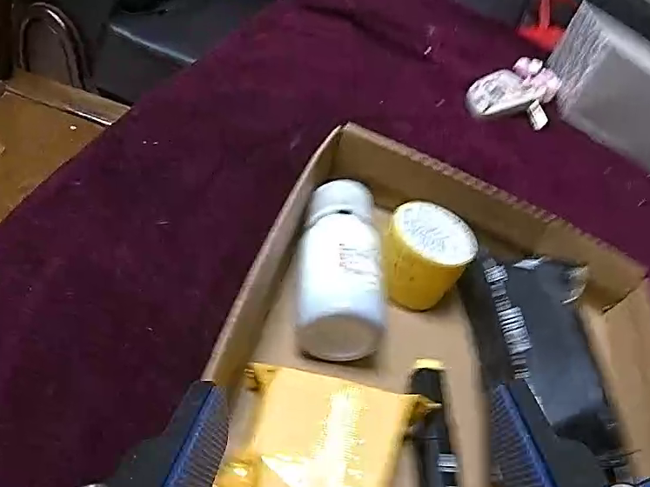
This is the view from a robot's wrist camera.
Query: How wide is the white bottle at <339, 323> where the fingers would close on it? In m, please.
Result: 0.031
